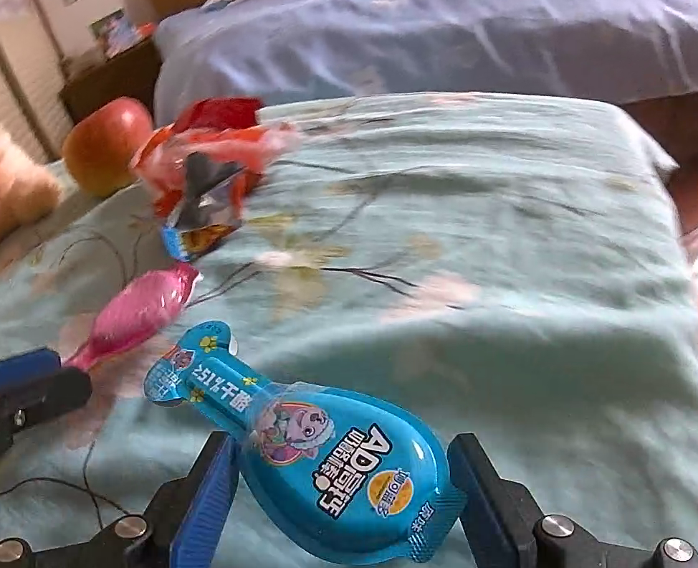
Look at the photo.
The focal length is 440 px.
In terms of depth, which comes first from the camera: the blue bottle-shaped package located at (331, 466) or the pink package located at (141, 312)?
The blue bottle-shaped package is the nearer one.
How far off is the pink package located at (141, 312) from the blue bottle-shaped package located at (331, 466)? Give it in inches.
It's about 4.6 in.
How far from the camera would you say the surface at (556, 494) is? Give it in inches.
I'd say 4.5 in.
